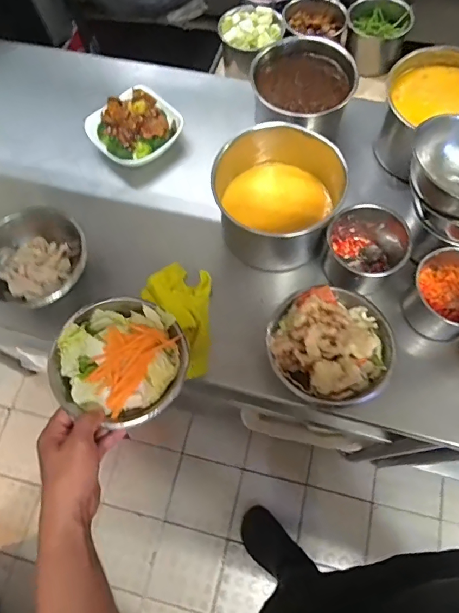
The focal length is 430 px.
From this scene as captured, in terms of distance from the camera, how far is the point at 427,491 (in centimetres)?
131.1

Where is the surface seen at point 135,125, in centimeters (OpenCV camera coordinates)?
(-16.2, -31.2, 74.8)

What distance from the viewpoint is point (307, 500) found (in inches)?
53.00

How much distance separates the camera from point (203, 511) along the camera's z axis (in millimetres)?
1365

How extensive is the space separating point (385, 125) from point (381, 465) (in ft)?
3.343

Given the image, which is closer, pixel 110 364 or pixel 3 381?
pixel 110 364

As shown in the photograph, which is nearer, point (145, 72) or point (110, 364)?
point (110, 364)

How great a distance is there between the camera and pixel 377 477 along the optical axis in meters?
1.347

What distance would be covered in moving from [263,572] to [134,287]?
1008 mm

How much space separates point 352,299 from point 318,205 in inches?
6.96

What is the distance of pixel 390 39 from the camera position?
3.069 ft

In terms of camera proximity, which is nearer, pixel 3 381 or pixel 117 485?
pixel 117 485

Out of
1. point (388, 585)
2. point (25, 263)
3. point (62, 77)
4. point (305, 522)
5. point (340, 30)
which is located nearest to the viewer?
point (25, 263)

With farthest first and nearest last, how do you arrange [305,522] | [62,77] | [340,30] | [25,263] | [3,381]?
1. [3,381]
2. [305,522]
3. [340,30]
4. [62,77]
5. [25,263]

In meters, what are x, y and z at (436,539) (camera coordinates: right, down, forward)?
(0.619, 0.696, 1.292)

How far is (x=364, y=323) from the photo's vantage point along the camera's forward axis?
596 mm

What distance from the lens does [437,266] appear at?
0.661m

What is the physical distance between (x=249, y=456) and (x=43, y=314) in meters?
0.918

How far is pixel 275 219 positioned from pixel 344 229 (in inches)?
4.42

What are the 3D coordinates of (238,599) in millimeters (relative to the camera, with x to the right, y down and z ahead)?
(26, 866, 1279)

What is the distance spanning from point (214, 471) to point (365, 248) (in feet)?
3.178

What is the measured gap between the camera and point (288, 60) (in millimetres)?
759

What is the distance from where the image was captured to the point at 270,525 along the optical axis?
1.324 meters
